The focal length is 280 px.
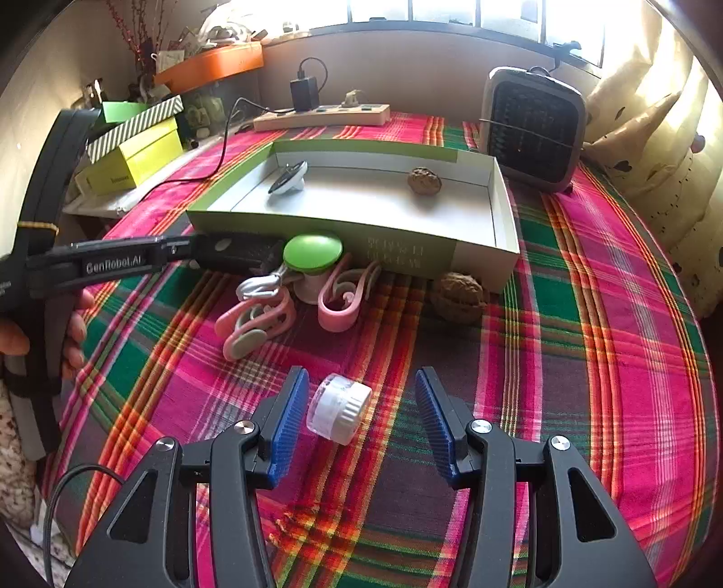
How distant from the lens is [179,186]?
1.012 feet

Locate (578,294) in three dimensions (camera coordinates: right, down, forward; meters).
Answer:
(0.158, -0.007, 0.155)

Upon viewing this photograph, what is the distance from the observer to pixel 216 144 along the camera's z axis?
1.491 feet

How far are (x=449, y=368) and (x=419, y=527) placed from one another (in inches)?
3.09

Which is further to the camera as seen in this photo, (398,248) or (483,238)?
(483,238)

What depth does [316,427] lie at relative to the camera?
10.1 cm

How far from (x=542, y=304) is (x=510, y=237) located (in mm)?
48

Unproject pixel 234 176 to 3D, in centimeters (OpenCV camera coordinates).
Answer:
(-11.8, -12.0, 22.5)

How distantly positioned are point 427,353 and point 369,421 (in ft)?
0.15

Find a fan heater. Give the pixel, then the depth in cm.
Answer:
(533,127), 19.7 cm

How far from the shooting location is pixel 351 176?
0.26 m

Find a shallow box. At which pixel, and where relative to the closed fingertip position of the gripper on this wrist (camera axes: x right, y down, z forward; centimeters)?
(316, 226), offset (-2.6, -8.2, 2.9)

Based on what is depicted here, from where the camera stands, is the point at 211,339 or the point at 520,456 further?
the point at 211,339

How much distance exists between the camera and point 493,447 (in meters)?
0.07

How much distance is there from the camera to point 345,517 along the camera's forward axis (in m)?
0.09

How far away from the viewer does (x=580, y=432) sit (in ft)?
0.33

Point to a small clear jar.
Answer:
[339,407]

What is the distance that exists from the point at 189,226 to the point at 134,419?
0.19 metres

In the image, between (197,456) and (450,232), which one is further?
(450,232)

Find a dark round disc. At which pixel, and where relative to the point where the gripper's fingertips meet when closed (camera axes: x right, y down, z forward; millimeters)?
(287, 179), offset (-65, -147, 96)

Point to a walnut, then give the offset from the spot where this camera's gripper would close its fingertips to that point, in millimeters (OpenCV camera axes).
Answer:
[425, 181], offset (54, -137, 81)

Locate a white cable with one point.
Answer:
[260,287]

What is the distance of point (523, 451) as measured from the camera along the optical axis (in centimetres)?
6.5
